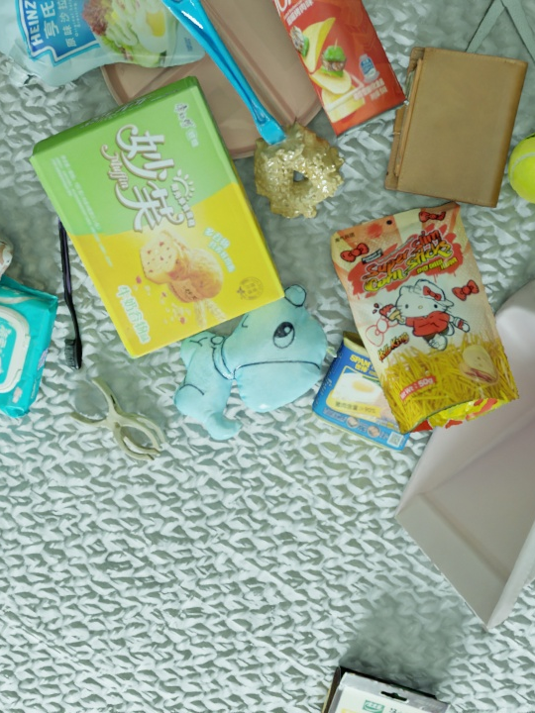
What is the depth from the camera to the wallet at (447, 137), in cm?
82.7
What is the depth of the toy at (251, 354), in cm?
87.7
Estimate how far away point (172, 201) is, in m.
0.785
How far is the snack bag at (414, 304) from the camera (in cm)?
82.1
